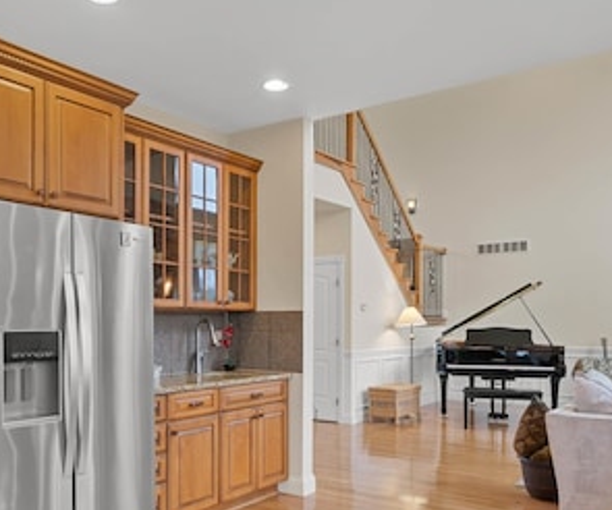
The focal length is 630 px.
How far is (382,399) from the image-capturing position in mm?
7831

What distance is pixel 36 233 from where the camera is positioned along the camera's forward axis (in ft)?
8.89

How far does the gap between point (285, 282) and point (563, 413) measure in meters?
2.14

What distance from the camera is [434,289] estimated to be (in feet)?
33.3

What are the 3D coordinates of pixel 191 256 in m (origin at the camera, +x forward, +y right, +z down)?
(4.52, -0.83, 0.03)

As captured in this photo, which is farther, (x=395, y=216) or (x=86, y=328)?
(x=395, y=216)

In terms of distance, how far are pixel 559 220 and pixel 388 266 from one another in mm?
2556

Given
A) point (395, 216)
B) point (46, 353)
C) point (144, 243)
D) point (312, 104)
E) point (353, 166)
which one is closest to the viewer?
point (46, 353)

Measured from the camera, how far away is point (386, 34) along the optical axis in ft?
11.5

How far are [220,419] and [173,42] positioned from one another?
2.28m

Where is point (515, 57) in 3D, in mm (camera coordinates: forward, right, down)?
(3822, 1167, -1089)

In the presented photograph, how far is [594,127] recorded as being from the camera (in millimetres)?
9292

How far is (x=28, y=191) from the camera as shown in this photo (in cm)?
303

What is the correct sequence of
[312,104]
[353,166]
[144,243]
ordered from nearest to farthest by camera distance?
[144,243]
[312,104]
[353,166]

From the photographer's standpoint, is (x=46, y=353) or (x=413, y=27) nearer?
(x=46, y=353)

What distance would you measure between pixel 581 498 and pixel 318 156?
4.60 meters

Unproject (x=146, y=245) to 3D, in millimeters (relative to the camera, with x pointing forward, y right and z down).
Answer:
(3290, -842, -36)

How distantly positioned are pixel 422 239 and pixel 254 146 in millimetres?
5472

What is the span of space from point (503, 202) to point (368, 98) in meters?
5.84

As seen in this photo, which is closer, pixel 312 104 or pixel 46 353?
pixel 46 353

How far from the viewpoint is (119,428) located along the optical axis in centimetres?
304

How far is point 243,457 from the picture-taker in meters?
4.21

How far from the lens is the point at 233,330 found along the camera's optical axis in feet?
16.6
